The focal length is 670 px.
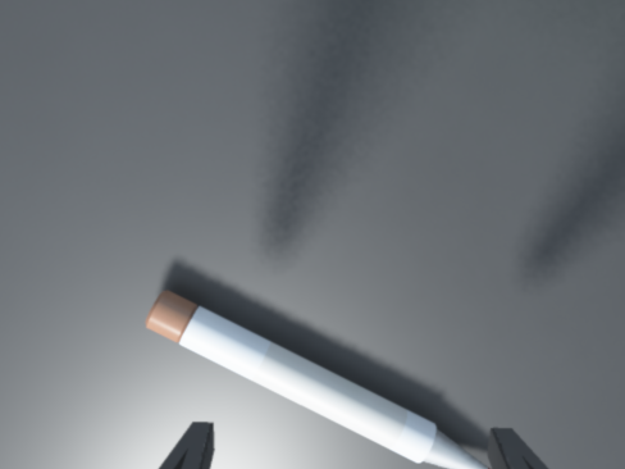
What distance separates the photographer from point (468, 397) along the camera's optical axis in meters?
0.199

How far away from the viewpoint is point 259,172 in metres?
0.188

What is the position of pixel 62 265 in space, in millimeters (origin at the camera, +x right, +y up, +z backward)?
(-75, -9, -198)

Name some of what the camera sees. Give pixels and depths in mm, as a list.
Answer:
- marker (309, 385): 189 mm

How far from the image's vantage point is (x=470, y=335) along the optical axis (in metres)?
0.195

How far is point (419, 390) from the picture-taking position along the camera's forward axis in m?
0.200

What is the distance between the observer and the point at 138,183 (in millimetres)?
191

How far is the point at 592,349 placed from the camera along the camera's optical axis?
193 millimetres

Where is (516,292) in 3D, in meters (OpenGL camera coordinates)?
(0.058, -0.017, -0.191)

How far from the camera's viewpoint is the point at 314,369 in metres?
0.192

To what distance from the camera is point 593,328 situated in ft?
0.629

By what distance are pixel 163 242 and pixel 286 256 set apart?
0.036 m

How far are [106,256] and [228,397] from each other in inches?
2.22
